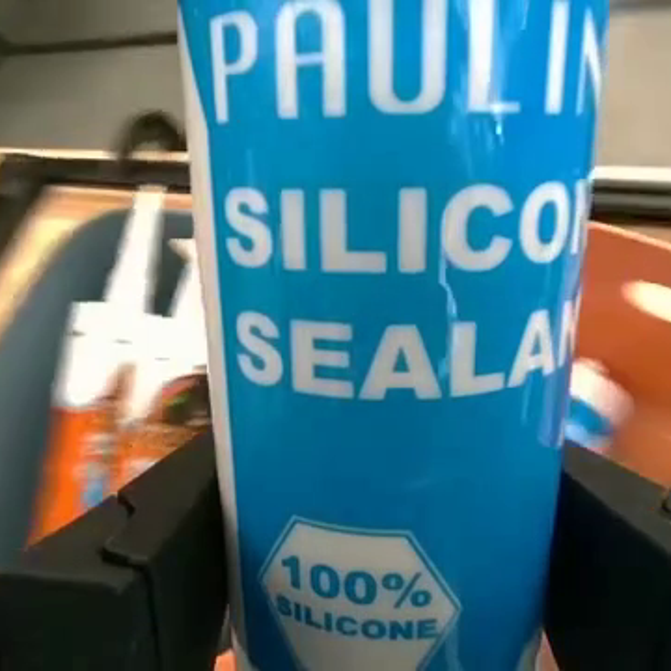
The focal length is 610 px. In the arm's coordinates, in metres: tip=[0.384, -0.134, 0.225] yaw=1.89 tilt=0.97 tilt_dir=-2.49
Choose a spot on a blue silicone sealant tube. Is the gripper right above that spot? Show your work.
Blue silicone sealant tube: pixel (390, 319)
Spot straight below the gripper: (374, 441)
Error right in the image ≈ 0.019 m
Error up in the image ≈ -0.008 m (measured parallel to the ground, though from here the point appears above the landing spot)
Image right, in the arm's axes = (cos(yaw), sin(yaw)) = (cos(1.89), sin(1.89)) = (-0.314, 0.949)
Image up, in the arm's axes = (-sin(yaw), cos(yaw)) = (-0.949, -0.314)
Move = error right × image right + error up × image up = 0.019 × (-0.314, 0.949) + (-0.008) × (-0.949, -0.314) = (0.002, 0.021) m
New position = tip + move = (0.384, -0.134) + (0.002, 0.021) = (0.386, -0.113) m
Length of the move = √(0.002² + 0.021²) = 0.021 m
Lined up (within 0.02 m)? 0.021 ≥ 0.02, so no
